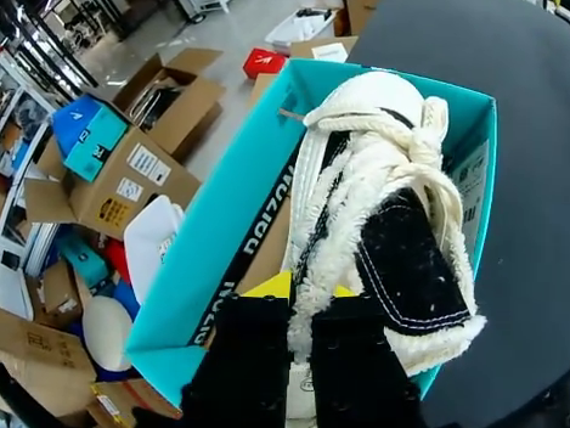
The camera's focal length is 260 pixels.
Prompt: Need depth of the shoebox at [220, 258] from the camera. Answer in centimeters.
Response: 25.4cm

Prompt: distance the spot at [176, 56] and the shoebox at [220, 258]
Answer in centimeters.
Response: 177.3cm

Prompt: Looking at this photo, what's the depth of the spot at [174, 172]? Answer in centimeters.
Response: 118.4cm

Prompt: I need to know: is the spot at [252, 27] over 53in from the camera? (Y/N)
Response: Y

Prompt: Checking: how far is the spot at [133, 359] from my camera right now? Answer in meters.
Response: 0.179m

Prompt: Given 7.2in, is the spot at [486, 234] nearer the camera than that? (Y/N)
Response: N

